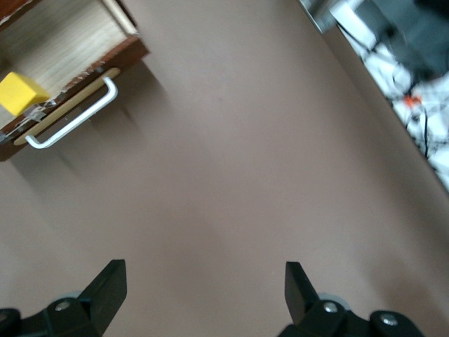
how should the end effector move to reach the white handle, relative to itself
Use m. Just the number. Use signs: + is right and up and forward. (-0.170, +0.154, +0.296)
Work out how far left or right the yellow block is from the claw. Use m. Just the number. Positive means right. -0.298
After a 0.21 m push forward along its pointing axis, is the end effector still shy of the yellow block? Answer yes or no. Yes
What's the vertical misalignment between the gripper heading and the yellow block, seen in the wrist cam, in m? Just the number. Use signs: + is up. +0.147
